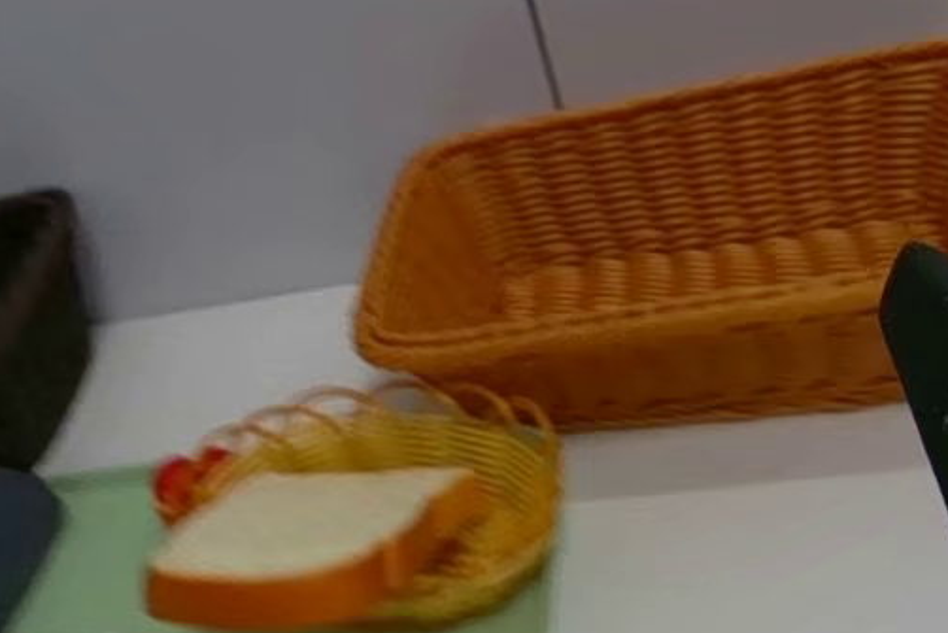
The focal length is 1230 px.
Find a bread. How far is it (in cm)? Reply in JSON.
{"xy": [297, 548], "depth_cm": 46.3}
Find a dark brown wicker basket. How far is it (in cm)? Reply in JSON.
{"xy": [12, 369], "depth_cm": 67.7}
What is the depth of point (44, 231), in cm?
70.6
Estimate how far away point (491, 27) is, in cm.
62.9
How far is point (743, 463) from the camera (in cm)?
52.0
